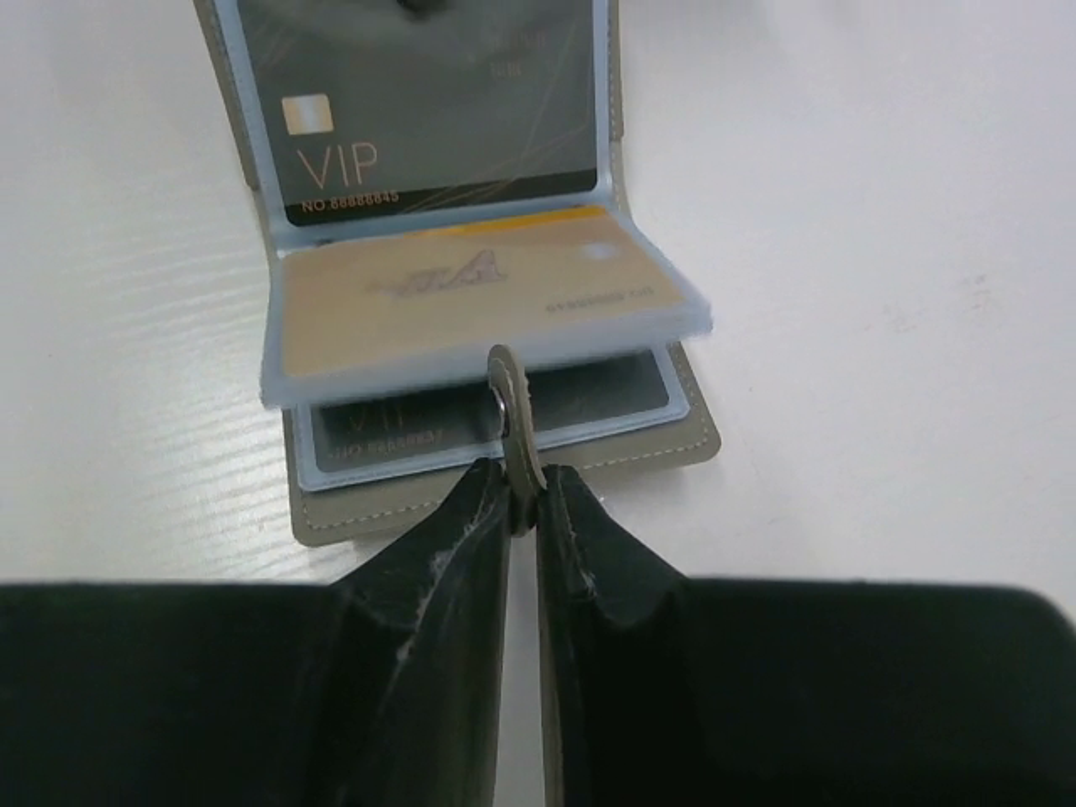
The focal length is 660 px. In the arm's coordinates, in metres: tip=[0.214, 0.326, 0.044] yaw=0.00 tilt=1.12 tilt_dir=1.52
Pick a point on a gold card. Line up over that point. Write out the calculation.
Gold card: pixel (379, 301)
Where the gripper would land: (522, 481)
Error right in the picture ≈ -0.034 m
Error up in the picture ≈ 0.039 m
Picture right, in the arm's axes = (cos(yaw), sin(yaw)) = (cos(0.00), sin(0.00)) = (1.000, 0.000)
Picture up, in the arm's axes = (-sin(yaw), cos(yaw)) = (0.000, 1.000)
Move = error right × picture right + error up × picture up = -0.034 × (1.000, 0.000) + 0.039 × (0.000, 1.000) = (-0.034, 0.039) m
New position = tip + move = (0.214, 0.326) + (-0.034, 0.039) = (0.180, 0.365) m
Length of the move = √((-0.034)² + 0.039²) = 0.052 m
Lined up before moving (within 0.02 m)? 0.052 ≥ 0.02, so no
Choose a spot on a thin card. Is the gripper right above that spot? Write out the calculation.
Thin card: pixel (449, 105)
Where the gripper would land: (522, 481)
Error right in the picture ≈ -0.020 m
Error up in the picture ≈ 0.096 m
Picture right, in the arm's axes = (cos(yaw), sin(yaw)) = (cos(0.00), sin(0.00)) = (1.000, 0.000)
Picture up, in the arm's axes = (-sin(yaw), cos(yaw)) = (0.000, 1.000)
Move = error right × picture right + error up × picture up = -0.020 × (1.000, 0.000) + 0.096 × (0.000, 1.000) = (-0.020, 0.096) m
New position = tip + move = (0.214, 0.326) + (-0.020, 0.096) = (0.194, 0.422) m
Length of the move = √((-0.020)² + 0.096²) = 0.098 m
Lined up (within 0.02 m)? 0.098 ≥ 0.02, so no
